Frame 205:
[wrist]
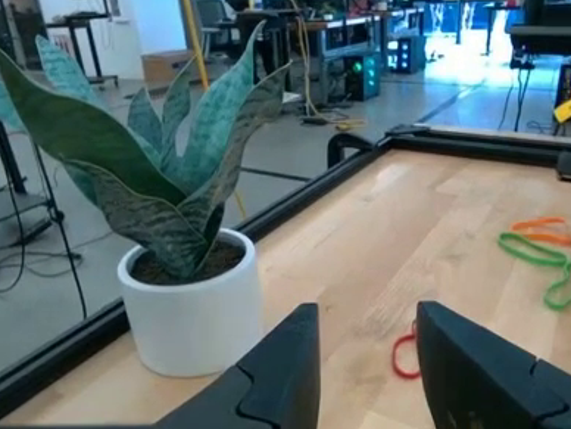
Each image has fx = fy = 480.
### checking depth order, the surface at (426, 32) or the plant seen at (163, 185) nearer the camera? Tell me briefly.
The plant seen at (163, 185) sits closer.

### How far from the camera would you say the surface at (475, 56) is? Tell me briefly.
I'd say 4.64 meters.

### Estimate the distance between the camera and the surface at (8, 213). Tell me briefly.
I'd estimate 2.69 meters.

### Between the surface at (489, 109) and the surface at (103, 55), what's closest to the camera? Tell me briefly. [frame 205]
The surface at (489, 109) is nearer the lens.

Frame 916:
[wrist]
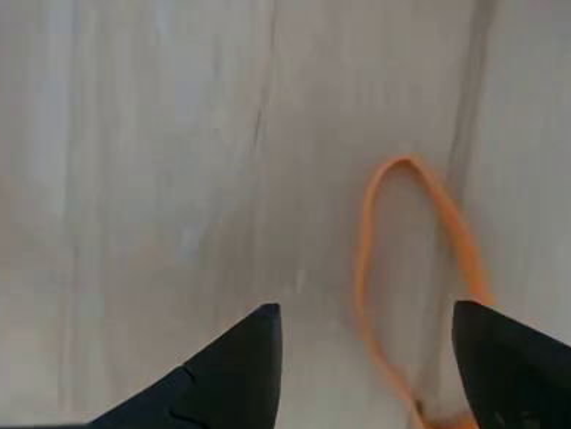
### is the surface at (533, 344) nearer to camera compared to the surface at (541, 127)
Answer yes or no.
yes

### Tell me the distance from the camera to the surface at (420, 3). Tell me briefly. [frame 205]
Approximately 4.58 meters.

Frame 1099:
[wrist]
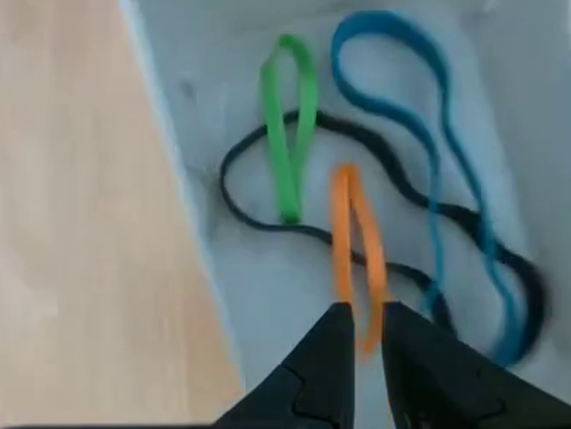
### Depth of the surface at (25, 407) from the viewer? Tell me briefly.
Its depth is about 0.18 meters.

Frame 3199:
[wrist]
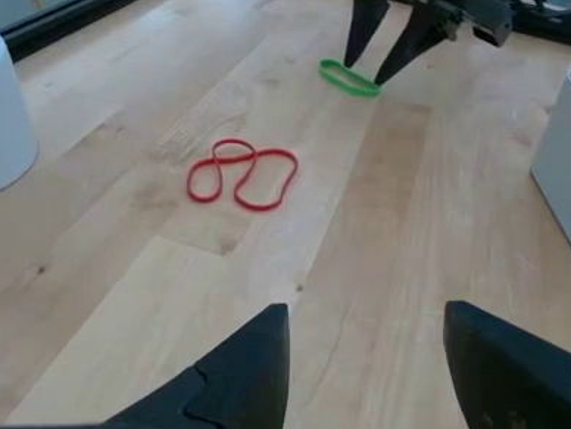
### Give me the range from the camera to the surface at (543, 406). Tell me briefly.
It's about 0.06 meters away.

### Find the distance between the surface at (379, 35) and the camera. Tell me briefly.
That's 0.55 meters.

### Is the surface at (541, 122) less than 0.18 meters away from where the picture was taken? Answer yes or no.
no

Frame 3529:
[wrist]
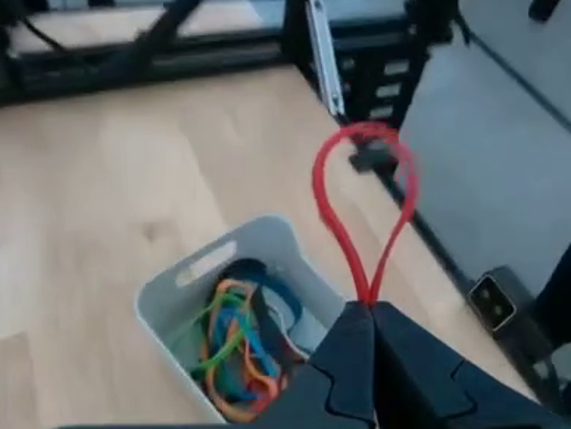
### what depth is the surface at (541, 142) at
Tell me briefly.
1.98 meters from the camera.

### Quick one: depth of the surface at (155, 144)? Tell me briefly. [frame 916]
The camera is 0.11 meters from the surface at (155, 144).

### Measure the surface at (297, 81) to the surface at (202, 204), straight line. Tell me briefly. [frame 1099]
Approximately 0.06 meters.

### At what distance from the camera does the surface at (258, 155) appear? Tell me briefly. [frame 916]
Estimated at 0.11 meters.

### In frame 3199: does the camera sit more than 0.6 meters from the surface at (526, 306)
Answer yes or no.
no

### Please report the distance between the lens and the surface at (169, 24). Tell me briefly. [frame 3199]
Depth: 0.51 meters.

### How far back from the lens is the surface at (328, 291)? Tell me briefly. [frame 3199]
I'd say 0.27 meters.

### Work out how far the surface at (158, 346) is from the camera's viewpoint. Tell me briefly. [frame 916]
Close to 0.12 meters.

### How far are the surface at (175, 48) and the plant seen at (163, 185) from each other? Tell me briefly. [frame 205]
About 5.51 meters.

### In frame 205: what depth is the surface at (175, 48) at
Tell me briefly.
Roughly 5.38 meters from the viewpoint.

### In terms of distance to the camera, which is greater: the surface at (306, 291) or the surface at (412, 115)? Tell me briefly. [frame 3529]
The surface at (412, 115) is further away.

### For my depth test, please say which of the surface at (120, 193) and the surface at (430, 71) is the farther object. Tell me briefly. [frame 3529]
That's the surface at (430, 71).

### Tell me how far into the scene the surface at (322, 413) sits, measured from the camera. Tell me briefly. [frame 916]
It's about 0.12 meters away.

